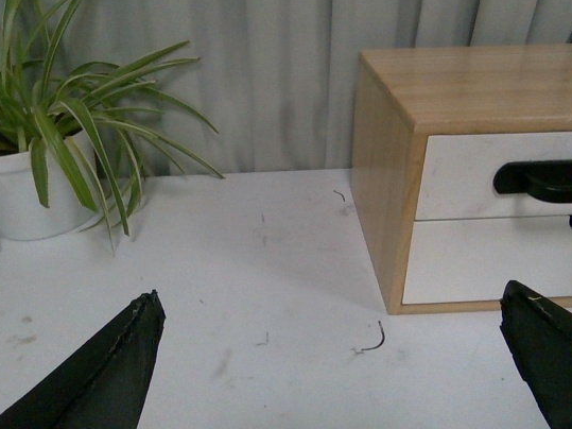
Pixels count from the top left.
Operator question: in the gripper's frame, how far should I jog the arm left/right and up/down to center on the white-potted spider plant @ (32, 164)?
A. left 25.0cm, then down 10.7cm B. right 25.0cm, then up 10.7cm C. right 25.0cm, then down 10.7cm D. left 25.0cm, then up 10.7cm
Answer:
A
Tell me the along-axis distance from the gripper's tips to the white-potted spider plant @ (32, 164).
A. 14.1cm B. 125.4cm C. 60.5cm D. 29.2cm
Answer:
D
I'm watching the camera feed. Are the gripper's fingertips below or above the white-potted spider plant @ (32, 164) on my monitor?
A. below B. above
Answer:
A
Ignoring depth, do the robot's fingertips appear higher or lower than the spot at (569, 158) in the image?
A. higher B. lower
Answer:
B
